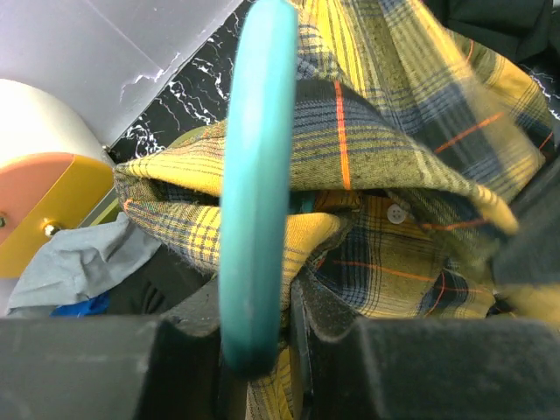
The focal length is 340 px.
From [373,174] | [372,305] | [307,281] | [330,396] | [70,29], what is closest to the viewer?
[330,396]

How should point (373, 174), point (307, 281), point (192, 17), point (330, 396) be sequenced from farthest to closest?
point (192, 17)
point (373, 174)
point (307, 281)
point (330, 396)

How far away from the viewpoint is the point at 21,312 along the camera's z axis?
40.0cm

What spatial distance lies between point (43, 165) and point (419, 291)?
16.64 inches

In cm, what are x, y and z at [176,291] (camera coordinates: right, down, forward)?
(-11.4, 9.3, 40.2)

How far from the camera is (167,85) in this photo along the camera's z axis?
0.618 metres

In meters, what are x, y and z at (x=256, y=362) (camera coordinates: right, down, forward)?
(-0.003, 0.030, 0.069)

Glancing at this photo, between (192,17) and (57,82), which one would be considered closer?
(57,82)

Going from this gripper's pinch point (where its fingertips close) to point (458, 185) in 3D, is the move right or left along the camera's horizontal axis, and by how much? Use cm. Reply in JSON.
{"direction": "right", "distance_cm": 7.4}

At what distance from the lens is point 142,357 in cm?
3.2

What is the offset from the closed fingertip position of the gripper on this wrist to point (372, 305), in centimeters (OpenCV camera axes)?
(5.8, 3.4, 4.5)

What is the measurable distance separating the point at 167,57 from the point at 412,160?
0.591 m

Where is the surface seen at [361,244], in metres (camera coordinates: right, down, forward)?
(0.050, 0.018, 0.195)

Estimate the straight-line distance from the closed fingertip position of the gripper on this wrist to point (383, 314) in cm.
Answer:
8.9

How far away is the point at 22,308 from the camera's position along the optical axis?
1.315 ft

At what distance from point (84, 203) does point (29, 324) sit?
1.661 ft

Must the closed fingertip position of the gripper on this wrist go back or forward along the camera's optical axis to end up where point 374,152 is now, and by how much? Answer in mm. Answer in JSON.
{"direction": "back", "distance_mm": 24}

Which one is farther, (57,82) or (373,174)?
(57,82)

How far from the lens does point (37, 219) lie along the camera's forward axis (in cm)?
44.3

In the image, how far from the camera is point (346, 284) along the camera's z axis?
193 mm

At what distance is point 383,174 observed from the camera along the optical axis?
12.6cm

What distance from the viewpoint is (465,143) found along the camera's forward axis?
0.167m

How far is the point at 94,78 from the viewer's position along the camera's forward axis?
54.9cm

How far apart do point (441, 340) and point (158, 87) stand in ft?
2.212

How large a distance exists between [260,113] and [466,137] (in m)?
0.143

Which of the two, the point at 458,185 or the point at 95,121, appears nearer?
the point at 458,185

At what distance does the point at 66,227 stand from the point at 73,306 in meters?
0.122
